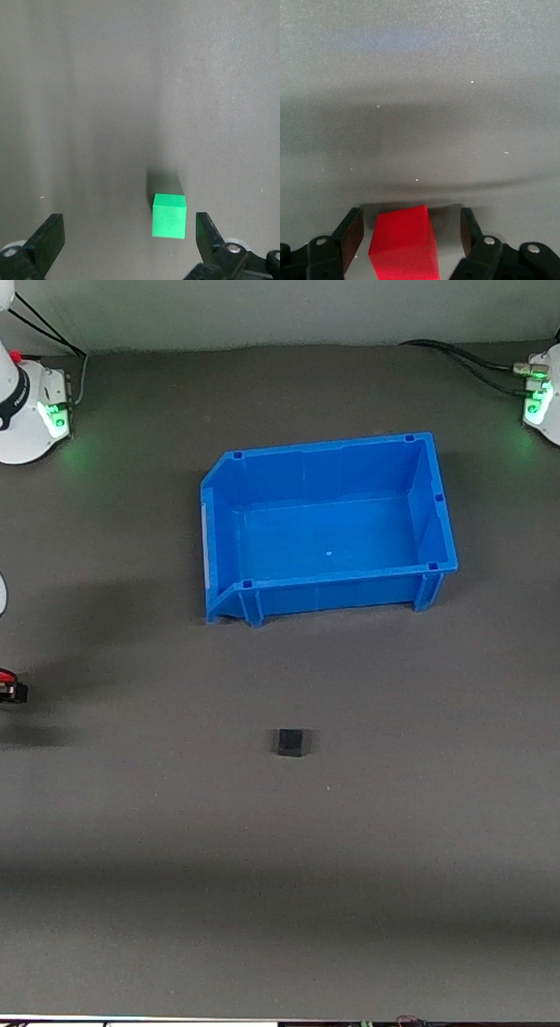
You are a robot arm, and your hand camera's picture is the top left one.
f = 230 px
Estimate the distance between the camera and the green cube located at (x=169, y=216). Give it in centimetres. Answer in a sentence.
The distance from the camera to the green cube located at (x=169, y=216) is 24 centimetres.
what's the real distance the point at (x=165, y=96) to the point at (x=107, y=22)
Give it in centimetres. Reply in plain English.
Straight-line distance, the point at (x=165, y=96) to the point at (x=107, y=22): 10 centimetres.
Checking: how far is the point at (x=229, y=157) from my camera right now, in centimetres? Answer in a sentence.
The point at (x=229, y=157) lies at roughly 25 centimetres from the camera.
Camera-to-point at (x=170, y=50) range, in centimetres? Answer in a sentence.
The point at (x=170, y=50) is at a depth of 25 centimetres.
